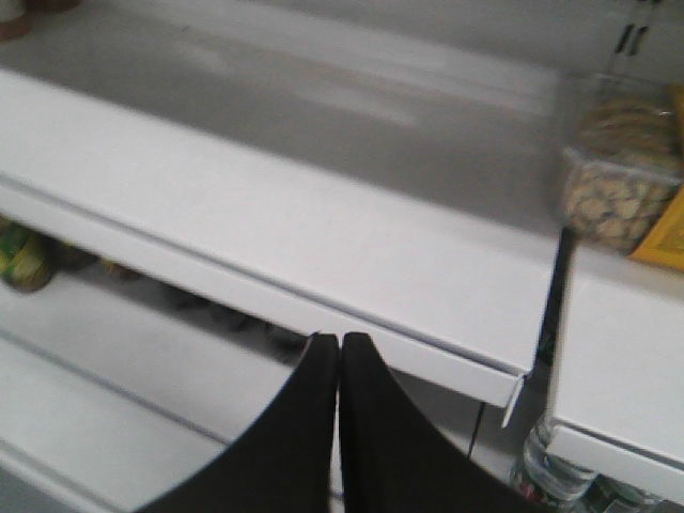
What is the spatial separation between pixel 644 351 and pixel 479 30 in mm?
371

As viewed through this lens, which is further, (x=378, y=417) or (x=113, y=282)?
(x=113, y=282)

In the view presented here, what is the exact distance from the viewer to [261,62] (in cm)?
68.0

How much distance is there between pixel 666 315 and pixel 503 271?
116 mm

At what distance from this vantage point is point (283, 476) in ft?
0.21

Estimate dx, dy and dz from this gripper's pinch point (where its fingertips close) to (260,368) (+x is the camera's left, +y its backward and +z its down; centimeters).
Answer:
(10.9, -57.5, 13.9)

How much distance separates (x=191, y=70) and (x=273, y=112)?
0.480 feet

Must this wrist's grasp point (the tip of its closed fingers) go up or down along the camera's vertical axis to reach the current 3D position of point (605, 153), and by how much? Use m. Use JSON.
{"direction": "up", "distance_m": 0.093}

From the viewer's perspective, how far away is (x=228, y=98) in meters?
0.61

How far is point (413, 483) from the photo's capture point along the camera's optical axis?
0.210 ft

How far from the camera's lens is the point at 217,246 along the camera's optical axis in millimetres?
428

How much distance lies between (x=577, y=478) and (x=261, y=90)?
20.22 inches

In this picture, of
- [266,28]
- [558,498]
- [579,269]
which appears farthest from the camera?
[266,28]

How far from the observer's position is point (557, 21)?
0.53 metres

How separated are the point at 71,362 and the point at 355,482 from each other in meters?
0.72

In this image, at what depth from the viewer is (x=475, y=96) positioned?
0.62 m

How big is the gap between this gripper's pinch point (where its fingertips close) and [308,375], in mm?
27

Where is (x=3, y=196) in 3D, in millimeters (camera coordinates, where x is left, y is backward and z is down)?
(312, -489, -40)

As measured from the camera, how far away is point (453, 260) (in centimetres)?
42.5

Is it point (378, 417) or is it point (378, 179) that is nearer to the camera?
point (378, 417)

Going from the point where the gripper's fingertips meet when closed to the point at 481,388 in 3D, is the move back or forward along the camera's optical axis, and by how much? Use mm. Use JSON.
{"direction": "forward", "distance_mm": 239}

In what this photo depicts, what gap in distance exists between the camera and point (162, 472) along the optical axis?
0.62m

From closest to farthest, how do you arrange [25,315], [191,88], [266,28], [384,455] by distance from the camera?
[384,455], [191,88], [266,28], [25,315]

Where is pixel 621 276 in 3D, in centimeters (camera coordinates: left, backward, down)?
(-21.6, -41.4, 2.9)

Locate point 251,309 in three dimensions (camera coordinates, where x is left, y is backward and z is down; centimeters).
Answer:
(7.3, -41.9, 5.6)

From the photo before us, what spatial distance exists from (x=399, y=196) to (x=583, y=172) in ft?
0.51

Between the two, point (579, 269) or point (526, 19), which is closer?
point (579, 269)
